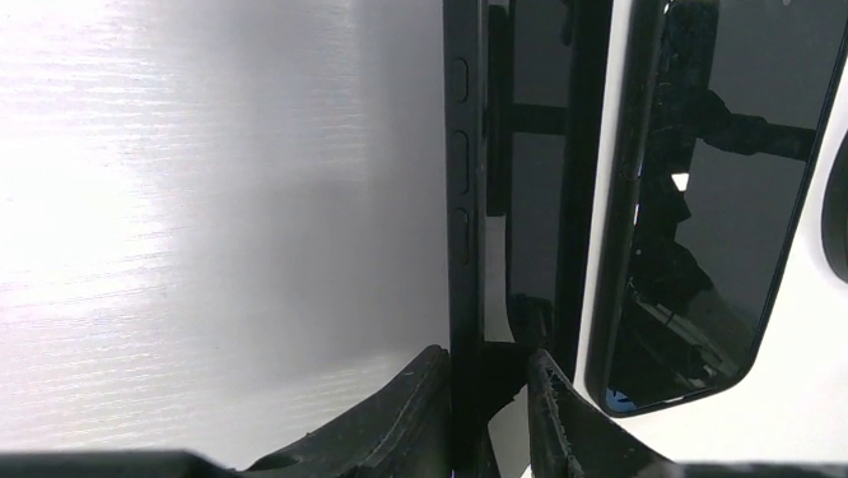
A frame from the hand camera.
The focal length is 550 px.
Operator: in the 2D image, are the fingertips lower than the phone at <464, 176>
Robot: Yes.
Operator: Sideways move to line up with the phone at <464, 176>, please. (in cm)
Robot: Left by 0.3 cm.
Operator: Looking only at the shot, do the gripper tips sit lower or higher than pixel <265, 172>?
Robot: Lower.
